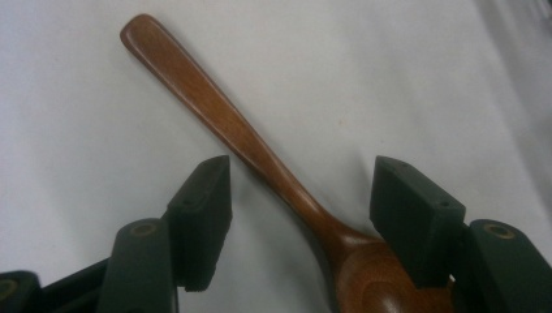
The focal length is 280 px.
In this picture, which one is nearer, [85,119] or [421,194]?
[421,194]

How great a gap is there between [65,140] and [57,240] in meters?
0.041

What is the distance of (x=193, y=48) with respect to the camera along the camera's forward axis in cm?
11.3

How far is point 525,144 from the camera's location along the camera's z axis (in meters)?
0.114

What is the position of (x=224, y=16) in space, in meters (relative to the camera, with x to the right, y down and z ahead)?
(-0.020, -0.056, 0.112)

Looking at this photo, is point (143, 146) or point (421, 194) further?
point (143, 146)

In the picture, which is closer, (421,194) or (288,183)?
(421,194)

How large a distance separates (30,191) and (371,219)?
133 mm

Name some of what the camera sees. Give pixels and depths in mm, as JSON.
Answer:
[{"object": "brown wooden spoon", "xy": [241, 137], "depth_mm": 108}]

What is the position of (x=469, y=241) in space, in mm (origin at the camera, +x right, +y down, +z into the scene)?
(43, 19, 62)

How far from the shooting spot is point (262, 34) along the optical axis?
0.370 feet

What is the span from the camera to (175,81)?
10.6cm

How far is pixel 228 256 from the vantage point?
114 mm

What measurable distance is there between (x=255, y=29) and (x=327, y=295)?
111 millimetres

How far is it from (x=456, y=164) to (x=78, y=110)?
0.154m

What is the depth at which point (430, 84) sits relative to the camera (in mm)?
113

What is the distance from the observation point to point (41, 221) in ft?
0.373

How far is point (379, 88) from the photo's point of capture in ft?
0.372
